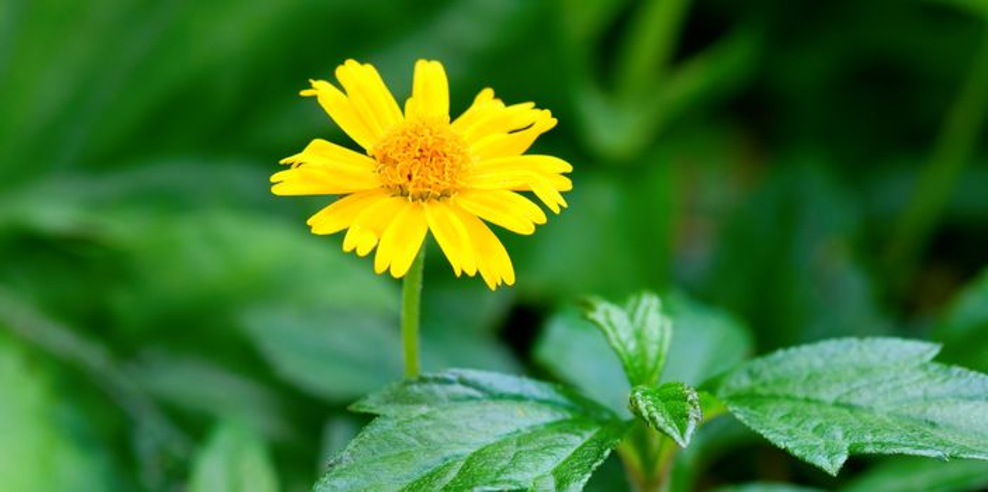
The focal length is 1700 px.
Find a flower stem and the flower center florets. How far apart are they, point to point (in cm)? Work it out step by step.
Flower stem: pixel (412, 314), depth ≈ 15.0 cm
Flower center florets: pixel (422, 159), depth ≈ 14.6 cm
Gap in the image plane ≈ 1.3 cm
Depth gap = 15.0 - 14.6 = 0.4 cm
Straight-line distance = √(gap in the image plane² + depth gap²) = √(1.3² + 0.4²) = 1.4 cm
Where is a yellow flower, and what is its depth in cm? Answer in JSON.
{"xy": [426, 173], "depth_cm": 14.6}
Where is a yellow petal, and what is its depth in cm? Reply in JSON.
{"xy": [322, 182], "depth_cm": 14.3}
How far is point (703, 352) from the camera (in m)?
0.18
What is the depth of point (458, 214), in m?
0.15
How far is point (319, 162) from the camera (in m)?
0.14
